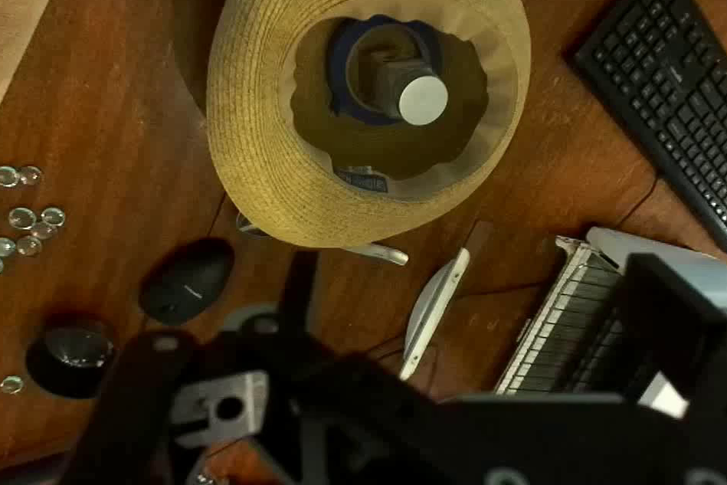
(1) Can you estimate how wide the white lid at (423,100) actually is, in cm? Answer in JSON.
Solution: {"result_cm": 4.2}
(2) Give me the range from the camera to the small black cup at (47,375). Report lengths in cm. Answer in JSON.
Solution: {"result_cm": 56.0}
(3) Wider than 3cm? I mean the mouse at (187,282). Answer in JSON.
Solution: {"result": true}
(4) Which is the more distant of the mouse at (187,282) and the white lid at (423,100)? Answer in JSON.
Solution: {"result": "mouse"}
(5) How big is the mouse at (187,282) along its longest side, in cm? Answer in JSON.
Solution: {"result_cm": 10.8}
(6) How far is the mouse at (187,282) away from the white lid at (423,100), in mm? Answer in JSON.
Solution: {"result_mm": 290}
